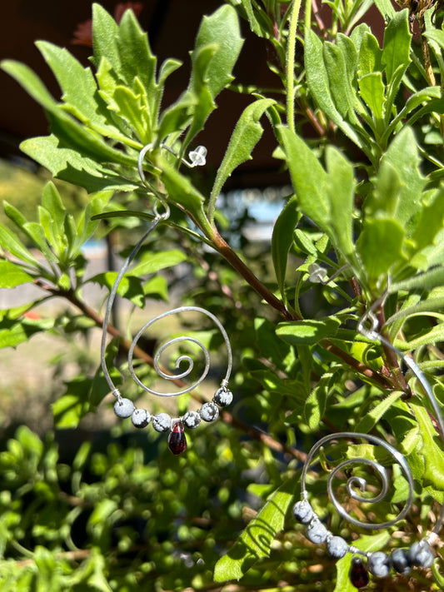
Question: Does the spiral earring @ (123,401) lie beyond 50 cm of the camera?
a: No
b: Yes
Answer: a

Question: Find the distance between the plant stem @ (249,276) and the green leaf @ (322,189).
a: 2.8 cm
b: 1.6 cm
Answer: a

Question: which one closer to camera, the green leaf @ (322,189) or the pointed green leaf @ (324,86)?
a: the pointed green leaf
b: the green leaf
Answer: b

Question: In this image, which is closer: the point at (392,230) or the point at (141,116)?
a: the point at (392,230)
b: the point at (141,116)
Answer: a

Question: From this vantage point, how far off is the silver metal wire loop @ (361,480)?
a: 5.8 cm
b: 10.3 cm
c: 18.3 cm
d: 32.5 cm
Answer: c

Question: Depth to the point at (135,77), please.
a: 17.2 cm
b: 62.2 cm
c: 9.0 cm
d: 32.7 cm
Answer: a

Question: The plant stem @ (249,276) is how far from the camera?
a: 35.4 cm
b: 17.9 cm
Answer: b

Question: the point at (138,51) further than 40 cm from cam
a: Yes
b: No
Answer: b

